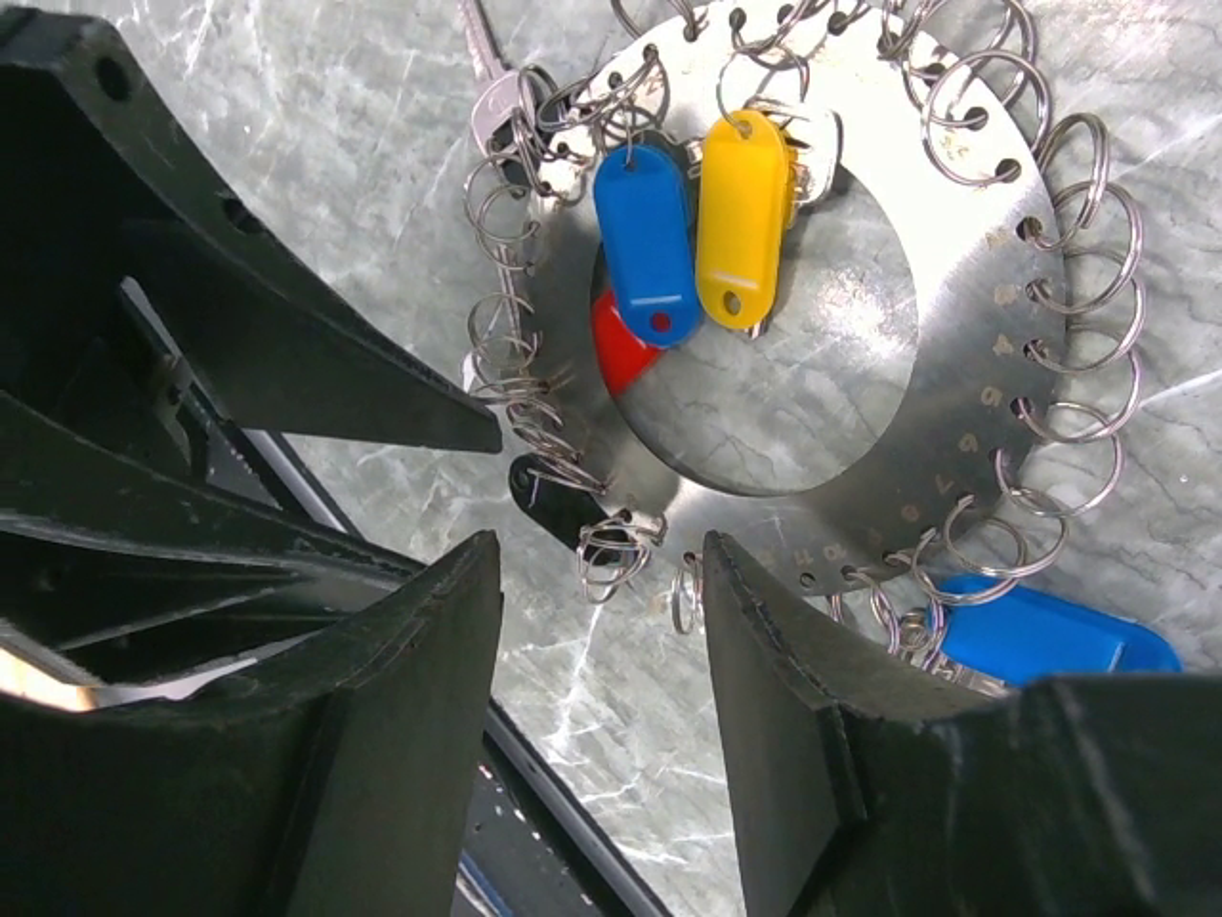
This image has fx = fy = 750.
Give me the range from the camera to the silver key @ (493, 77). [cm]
21.0cm
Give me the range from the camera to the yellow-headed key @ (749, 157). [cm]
16.0cm
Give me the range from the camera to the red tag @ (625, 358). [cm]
20.6cm
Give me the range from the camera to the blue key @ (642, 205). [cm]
17.9cm
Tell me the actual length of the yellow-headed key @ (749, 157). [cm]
4.8cm
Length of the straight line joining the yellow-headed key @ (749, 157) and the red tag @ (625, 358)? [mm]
64mm
